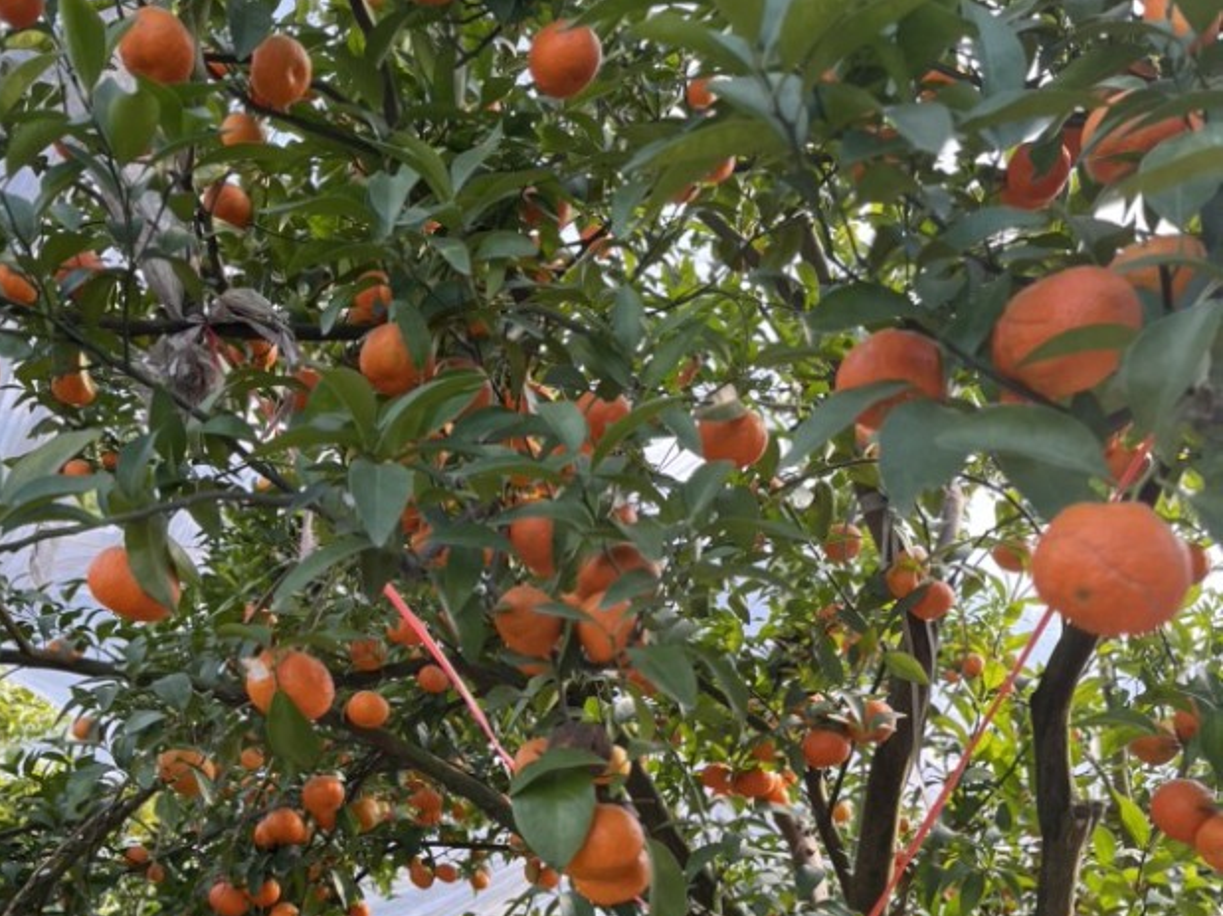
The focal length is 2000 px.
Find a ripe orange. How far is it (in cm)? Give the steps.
Position in the image: (1113, 566)
Edges: (1034, 552), (1192, 584)
Apparent span = √((1192 − 1034)² + (584 − 552)²) = 161 px
Physical span ≈ 6.5 cm
Distance = focal length × physical span / apparent span = 2000 × 6.5 / 161 = 80.7 cm
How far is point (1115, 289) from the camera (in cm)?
82.9
